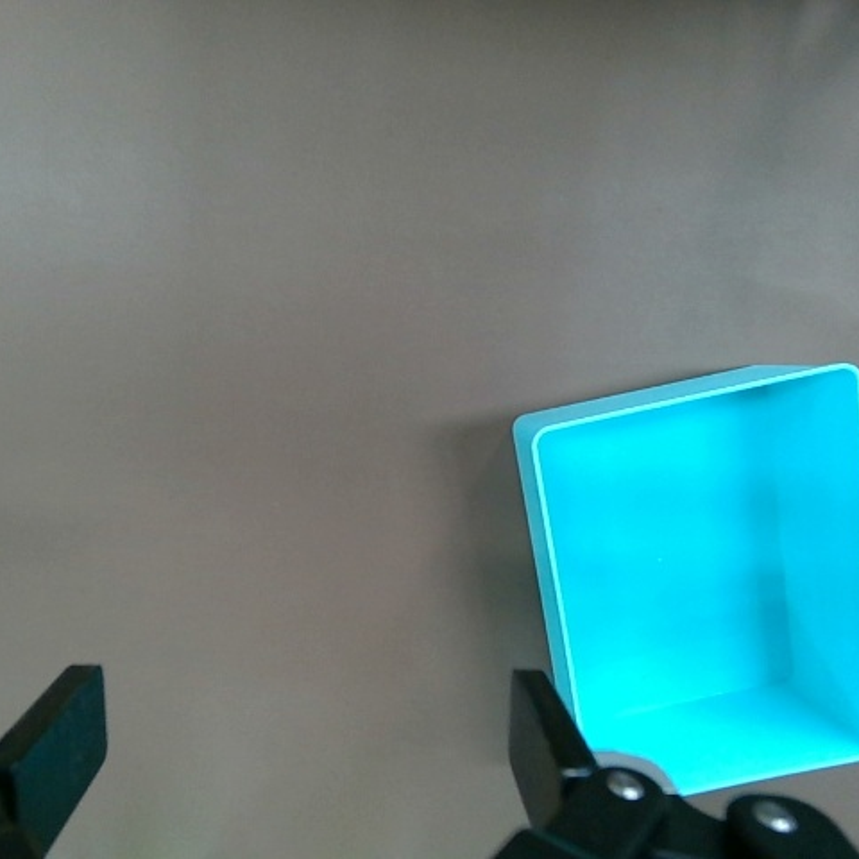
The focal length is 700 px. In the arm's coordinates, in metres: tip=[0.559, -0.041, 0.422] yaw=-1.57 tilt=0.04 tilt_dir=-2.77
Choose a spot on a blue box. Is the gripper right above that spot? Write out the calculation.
Blue box: at (537, 537)
Going straight down, the gripper lands at: (334, 424)
Gap right in the picture ≈ 0.163 m
Gap up in the picture ≈ -0.088 m
Picture right, in the arm's axes = (cos(yaw), sin(yaw)) = (cos(-1.57), sin(-1.57)) = (0.001, -1.000)
Picture up, in the arm's axes = (-sin(yaw), cos(yaw)) = (1.000, 0.001)
Move = gap right × picture right + gap up × picture up = 0.163 × (0.001, -1.000) + (-0.088) × (1.000, 0.001) = (-0.088, -0.163) m
Goal = tip + move = (0.559, -0.041) + (-0.088, -0.163) = (0.471, -0.204) m
Distance to move = √((-0.088)² + (-0.163)²) = 0.185 m
Lined up (within 0.02 m)? 0.185 ≥ 0.02, so no
